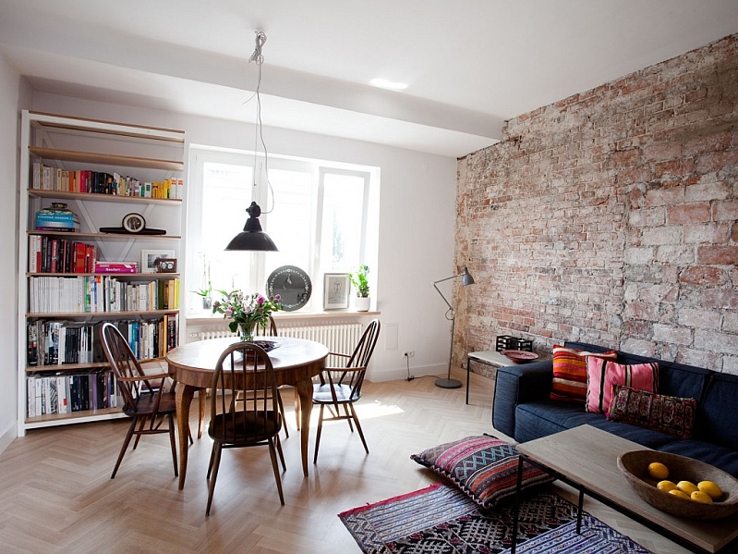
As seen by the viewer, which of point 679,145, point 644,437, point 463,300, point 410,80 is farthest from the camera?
point 463,300

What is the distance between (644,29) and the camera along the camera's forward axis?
271 centimetres

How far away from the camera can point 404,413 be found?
3.96 meters

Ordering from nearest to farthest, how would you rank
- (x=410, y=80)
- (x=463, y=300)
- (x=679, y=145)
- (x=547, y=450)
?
(x=547, y=450) → (x=679, y=145) → (x=410, y=80) → (x=463, y=300)

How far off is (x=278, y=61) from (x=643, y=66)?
112 inches

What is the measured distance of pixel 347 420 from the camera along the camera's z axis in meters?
3.54

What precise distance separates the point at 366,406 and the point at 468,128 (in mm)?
2999

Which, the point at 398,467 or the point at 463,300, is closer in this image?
the point at 398,467

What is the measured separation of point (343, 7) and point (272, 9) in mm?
450

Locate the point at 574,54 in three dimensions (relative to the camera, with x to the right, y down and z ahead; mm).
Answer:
(1511, -1637, 3068)

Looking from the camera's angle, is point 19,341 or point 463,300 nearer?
point 19,341

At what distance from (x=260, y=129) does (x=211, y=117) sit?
1.55 ft

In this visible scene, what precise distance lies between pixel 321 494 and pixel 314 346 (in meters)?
1.02

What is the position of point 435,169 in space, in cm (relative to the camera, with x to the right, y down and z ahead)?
(84, -134, 529)

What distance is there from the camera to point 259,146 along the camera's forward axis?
4.40 m

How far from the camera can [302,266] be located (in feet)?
16.0

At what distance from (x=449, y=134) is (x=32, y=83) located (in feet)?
11.9

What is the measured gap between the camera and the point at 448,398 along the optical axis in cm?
444

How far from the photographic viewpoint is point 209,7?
2.70 metres

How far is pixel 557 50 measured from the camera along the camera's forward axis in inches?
119

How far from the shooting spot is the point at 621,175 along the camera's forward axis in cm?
337

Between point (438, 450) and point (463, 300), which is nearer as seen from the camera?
point (438, 450)

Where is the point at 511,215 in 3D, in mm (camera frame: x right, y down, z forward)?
(1538, -667, 4525)
